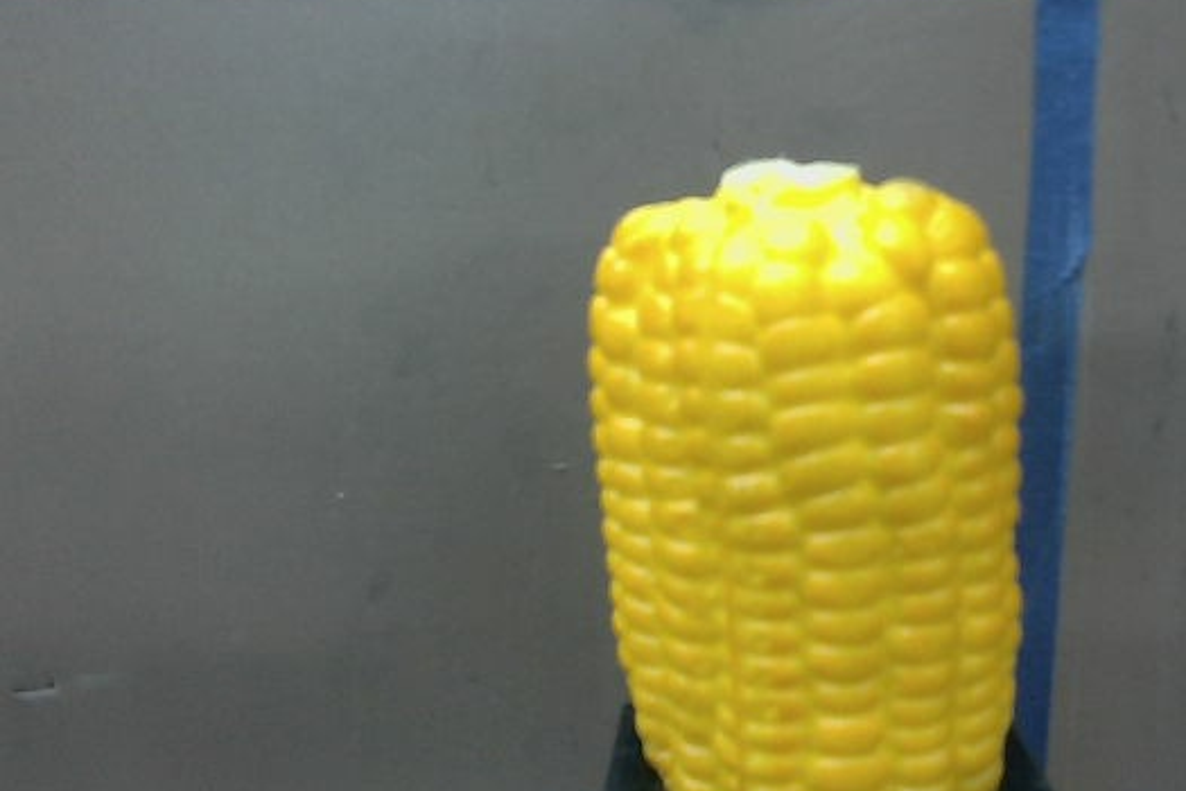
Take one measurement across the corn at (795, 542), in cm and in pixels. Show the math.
Physical size ~ 4.7 cm
Opposite edges: (606, 542), (1010, 542)
Size in the image = 1010 - 606 = 404 px
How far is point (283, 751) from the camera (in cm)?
20.7
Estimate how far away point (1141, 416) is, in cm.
18.2
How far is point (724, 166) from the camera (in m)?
0.181
